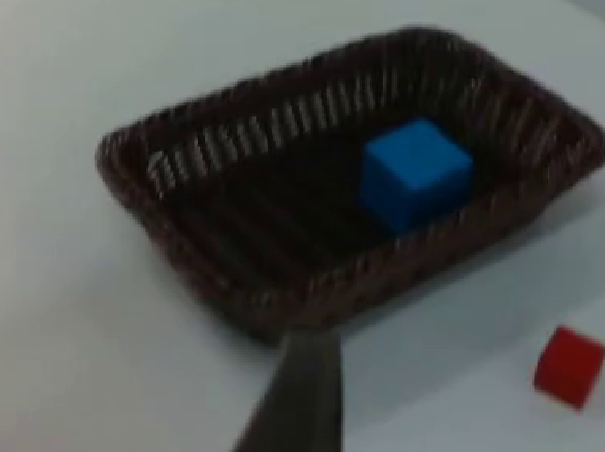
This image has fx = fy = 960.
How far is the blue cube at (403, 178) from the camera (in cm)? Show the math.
Physical span ≈ 7.3 cm
Edge pixels: (362, 200), (461, 150)
Span in the image = √((461 − 362)² + (200 − 150)²) = 111 px
Distance from the camera = focal length × physical span / span in the image = 960 × 7.3 / 111 = 63.1 cm
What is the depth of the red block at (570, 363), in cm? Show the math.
Physical span ≈ 3.7 cm
Edge pixels: (554, 396), (584, 336)
Span in the image = √((584 − 554)² + (396 − 336)²) = 67 px
Distance from the camera = focal length × physical span / span in the image = 960 × 3.7 / 67 = 53.0 cm
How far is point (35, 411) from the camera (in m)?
0.522
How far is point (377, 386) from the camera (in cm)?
54.4
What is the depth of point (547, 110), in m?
0.654
